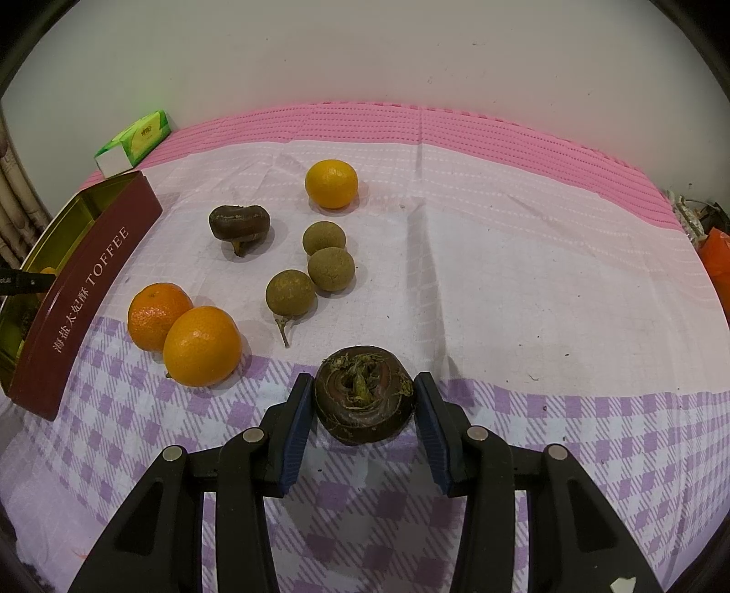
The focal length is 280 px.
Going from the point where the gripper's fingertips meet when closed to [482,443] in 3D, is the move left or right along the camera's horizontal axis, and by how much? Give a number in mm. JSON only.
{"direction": "right", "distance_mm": 34}

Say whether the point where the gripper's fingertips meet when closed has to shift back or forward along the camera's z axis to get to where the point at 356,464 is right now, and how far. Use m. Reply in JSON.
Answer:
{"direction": "back", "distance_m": 0.021}

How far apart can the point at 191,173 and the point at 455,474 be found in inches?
13.88

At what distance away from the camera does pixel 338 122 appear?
29.7 centimetres

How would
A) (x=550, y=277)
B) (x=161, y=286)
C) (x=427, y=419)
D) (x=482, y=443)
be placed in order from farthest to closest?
(x=550, y=277)
(x=161, y=286)
(x=427, y=419)
(x=482, y=443)

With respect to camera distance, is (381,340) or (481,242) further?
(481,242)

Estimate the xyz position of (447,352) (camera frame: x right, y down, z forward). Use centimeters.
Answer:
(3.8, 2.0, 12.5)

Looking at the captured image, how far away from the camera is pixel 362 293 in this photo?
0.509 ft

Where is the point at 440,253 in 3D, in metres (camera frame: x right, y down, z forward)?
(0.049, -0.035, 0.170)

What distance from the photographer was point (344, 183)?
0.18 m

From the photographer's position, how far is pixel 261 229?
16.3cm

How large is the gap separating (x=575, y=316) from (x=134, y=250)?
1.151 feet

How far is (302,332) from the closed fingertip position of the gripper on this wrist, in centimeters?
4.3

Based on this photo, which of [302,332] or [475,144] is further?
[475,144]

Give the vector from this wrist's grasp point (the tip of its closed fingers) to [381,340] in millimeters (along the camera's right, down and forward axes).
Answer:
(8, -21, 10)

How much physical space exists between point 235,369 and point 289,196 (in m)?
0.14

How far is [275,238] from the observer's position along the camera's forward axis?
18.1 cm

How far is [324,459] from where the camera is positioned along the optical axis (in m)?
0.11

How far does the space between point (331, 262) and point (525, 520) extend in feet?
0.53

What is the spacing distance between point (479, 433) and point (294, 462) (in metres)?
0.06

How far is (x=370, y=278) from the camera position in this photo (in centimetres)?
16.1

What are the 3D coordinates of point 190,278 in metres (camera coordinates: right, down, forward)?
(-0.118, -0.022, 0.165)

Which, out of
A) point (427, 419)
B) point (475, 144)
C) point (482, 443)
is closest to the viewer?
point (482, 443)

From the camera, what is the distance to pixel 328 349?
13.8 cm

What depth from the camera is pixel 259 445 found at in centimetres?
7.2

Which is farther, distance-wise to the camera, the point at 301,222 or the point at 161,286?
the point at 301,222

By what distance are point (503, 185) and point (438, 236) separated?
0.11m
